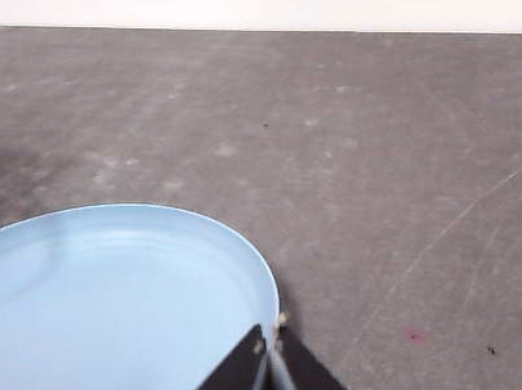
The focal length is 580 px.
need to line the fingers up with the blue plate located at (40, 318), which way, left or right?
Answer: Left
How much does the wrist need to advance for the fingertips to be even with the blue plate located at (40, 318)?
Answer: 163 mm
